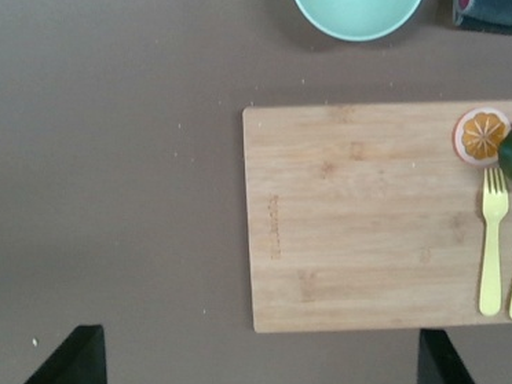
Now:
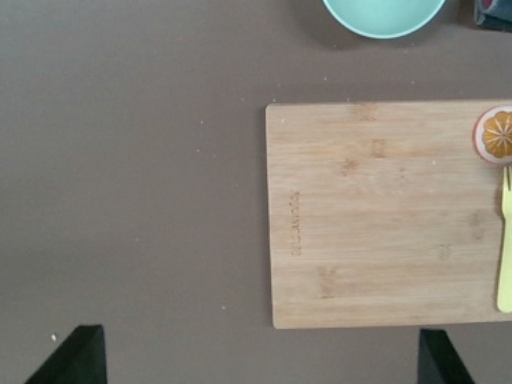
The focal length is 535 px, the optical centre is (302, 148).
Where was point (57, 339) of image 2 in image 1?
[39, 342]
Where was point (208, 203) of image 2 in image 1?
[187, 206]
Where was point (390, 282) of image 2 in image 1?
[370, 285]
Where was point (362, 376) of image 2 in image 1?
[345, 379]
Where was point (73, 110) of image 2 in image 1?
[50, 115]
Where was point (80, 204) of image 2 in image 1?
[59, 208]
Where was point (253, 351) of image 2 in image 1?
[235, 355]
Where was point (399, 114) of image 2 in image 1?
[378, 117]
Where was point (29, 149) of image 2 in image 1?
[7, 153]
